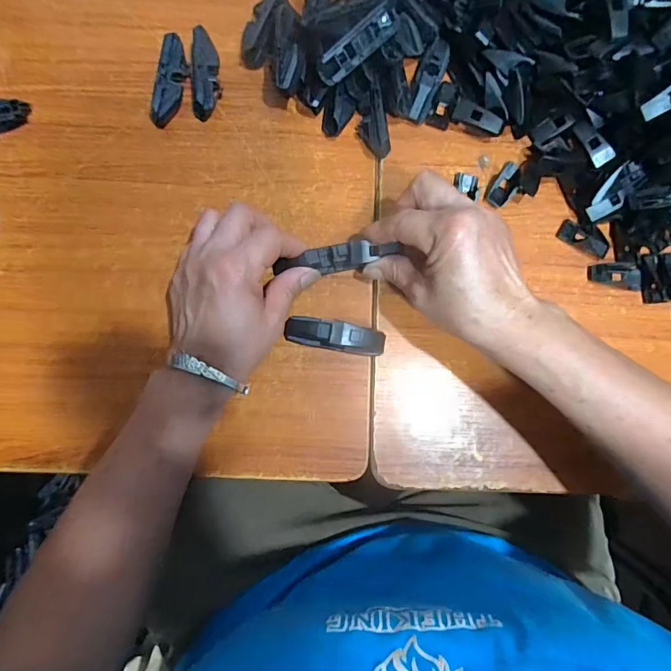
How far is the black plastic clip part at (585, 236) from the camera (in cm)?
36.6
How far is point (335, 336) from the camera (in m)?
0.326
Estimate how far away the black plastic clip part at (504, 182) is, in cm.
36.8
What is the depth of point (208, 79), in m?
0.349
